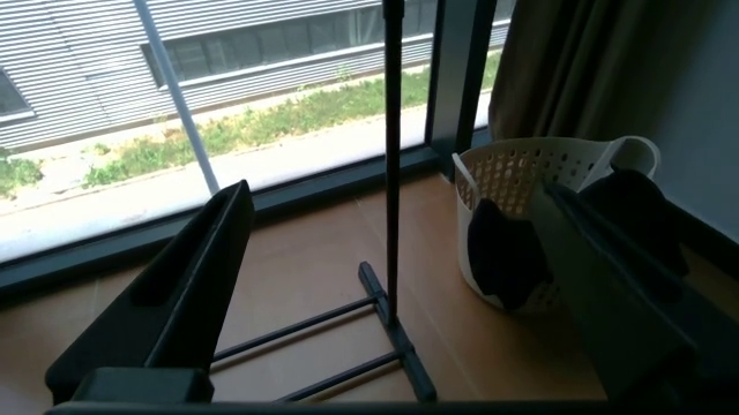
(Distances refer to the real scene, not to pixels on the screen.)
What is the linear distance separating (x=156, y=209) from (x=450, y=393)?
3.597 feet

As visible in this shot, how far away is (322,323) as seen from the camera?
998 mm

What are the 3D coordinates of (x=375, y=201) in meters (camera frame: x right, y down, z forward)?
(0.031, -0.023, 1.330)

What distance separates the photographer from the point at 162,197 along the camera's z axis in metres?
1.297

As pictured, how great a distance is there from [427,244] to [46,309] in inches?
43.63

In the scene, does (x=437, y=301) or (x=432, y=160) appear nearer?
(x=437, y=301)

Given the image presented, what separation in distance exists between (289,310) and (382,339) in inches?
10.44

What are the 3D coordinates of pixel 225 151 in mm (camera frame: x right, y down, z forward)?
(-483, -193, 1289)

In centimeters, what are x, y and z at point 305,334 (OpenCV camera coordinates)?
(-15.9, 33.0, 97.5)

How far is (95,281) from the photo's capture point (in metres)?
1.124

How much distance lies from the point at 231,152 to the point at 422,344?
88.1 cm

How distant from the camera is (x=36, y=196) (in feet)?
3.688

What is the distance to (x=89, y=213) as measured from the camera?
1.197m

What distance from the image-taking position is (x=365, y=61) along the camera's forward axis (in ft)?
4.153

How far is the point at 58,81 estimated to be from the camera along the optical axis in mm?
954

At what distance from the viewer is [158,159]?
1.206m

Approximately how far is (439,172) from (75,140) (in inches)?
45.94

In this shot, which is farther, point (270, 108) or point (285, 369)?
point (270, 108)

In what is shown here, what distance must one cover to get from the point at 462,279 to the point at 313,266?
43.6cm

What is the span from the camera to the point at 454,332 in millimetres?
970
